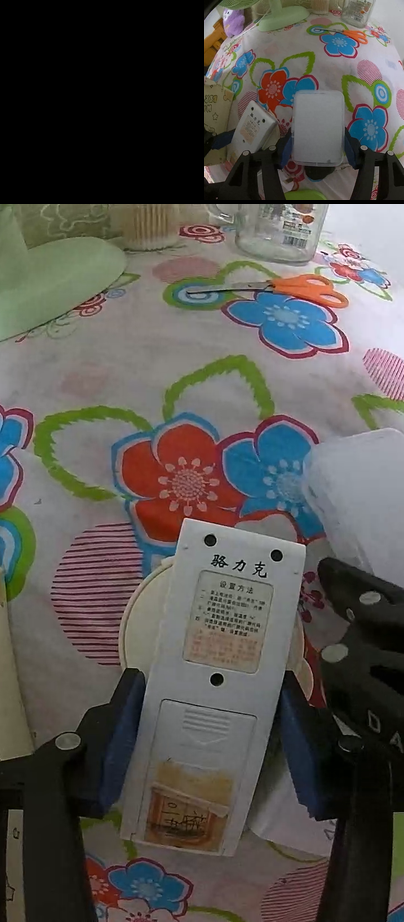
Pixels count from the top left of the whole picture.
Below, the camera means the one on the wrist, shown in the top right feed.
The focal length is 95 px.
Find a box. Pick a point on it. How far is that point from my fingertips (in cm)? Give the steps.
Where the fingertips would meet: at (318, 131), depth: about 12.9 cm
Box: at (317, 128), depth: about 9.6 cm
Ahead = object depth - fingertip depth = 9.6 - 12.9 = -3.3 cm
Right of the fingertips: about -0.1 cm
Down from the fingertips: about -1.3 cm
Straight-line distance = sqrt(ahead^2 + right^2 + down^2) = sqrt((-3.3)^2 + (-0.1)^2 + (-1.3)^2) = 3.5 cm
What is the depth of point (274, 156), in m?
0.068
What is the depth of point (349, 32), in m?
0.172
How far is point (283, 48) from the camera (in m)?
0.157
